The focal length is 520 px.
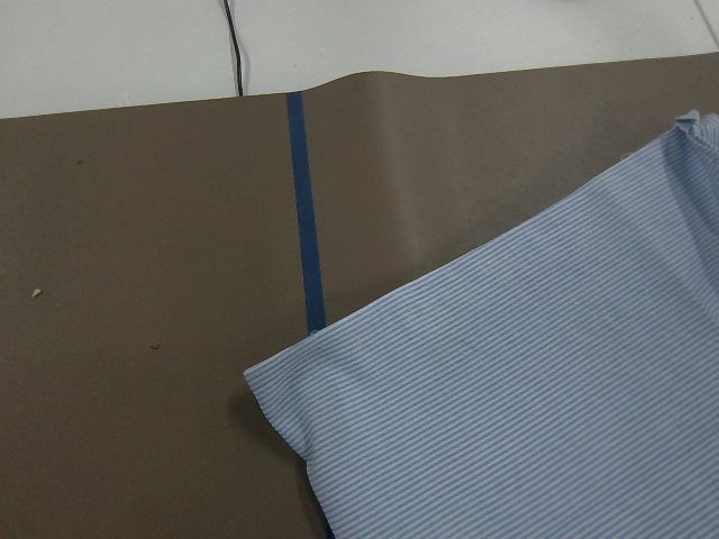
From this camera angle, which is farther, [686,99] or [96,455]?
[686,99]

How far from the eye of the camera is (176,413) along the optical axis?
0.263 meters

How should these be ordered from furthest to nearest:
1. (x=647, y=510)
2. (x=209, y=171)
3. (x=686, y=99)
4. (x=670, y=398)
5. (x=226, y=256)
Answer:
1. (x=686, y=99)
2. (x=209, y=171)
3. (x=226, y=256)
4. (x=670, y=398)
5. (x=647, y=510)

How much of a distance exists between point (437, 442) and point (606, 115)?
23.6cm

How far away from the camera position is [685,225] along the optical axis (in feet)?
0.948

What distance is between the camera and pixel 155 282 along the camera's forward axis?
28.9 cm

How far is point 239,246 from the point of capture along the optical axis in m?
0.298

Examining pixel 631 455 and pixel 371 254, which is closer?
pixel 631 455

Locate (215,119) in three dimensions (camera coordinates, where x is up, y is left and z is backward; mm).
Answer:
(97, 92, -330)

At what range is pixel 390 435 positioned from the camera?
24.8 centimetres

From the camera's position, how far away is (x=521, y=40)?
0.491m

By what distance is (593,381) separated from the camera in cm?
25.9

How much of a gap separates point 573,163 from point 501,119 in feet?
0.171

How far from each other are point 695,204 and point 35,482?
0.374 meters

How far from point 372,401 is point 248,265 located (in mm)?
103

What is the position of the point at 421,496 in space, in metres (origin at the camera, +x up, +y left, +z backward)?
(-0.102, -0.028, -0.237)

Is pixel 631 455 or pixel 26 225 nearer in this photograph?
pixel 631 455

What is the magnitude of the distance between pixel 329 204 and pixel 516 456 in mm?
167

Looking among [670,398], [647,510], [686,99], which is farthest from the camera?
[686,99]

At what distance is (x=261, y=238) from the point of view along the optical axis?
0.299m

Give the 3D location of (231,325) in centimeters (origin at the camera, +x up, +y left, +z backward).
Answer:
(-2.8, 6.9, -28.1)

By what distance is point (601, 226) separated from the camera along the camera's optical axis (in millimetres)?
284

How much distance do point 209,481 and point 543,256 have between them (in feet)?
0.666
